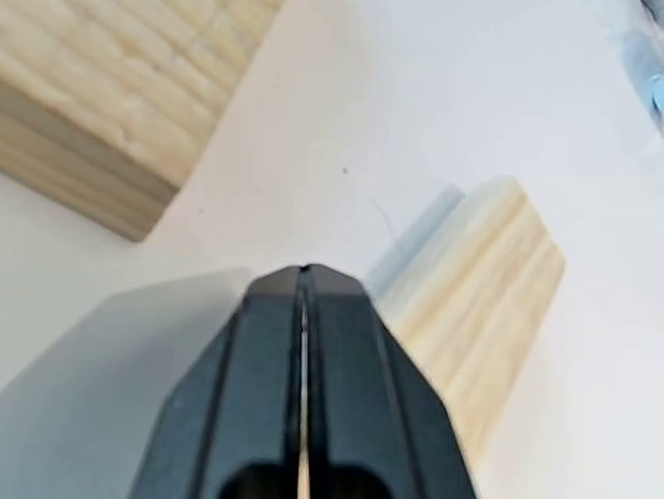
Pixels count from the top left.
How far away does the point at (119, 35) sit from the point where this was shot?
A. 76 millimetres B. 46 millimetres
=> A
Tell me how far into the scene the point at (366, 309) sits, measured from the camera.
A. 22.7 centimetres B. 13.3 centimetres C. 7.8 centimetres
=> C
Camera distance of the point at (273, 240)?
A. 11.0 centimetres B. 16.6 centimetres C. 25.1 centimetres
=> A
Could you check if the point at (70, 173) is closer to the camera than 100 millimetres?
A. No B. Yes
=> B
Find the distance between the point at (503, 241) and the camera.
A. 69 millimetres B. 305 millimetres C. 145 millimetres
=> C
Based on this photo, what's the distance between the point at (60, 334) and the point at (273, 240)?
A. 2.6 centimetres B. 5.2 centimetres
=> B
